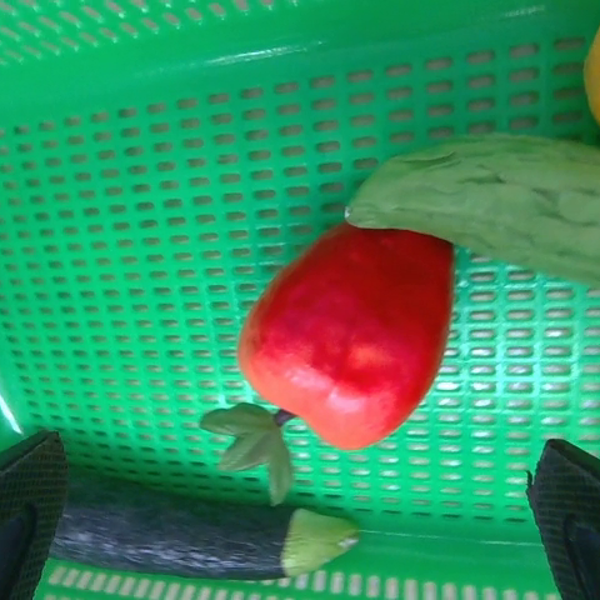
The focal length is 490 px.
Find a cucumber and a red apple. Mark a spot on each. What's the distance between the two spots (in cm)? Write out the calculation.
Cucumber: pixel (549, 213), depth ≈ 11.8 cm
Red apple: pixel (351, 335), depth ≈ 12.7 cm
Gap in the image plane ≈ 5.5 cm
Depth gap = 12.7 − 11.8 = 0.9 cm
Distance = √(gap in the image plane² + depth gap²) = √(5.5² + 0.9²) = 5.6 cm
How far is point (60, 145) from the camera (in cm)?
18.2
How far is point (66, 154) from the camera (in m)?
0.18
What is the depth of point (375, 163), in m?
0.16
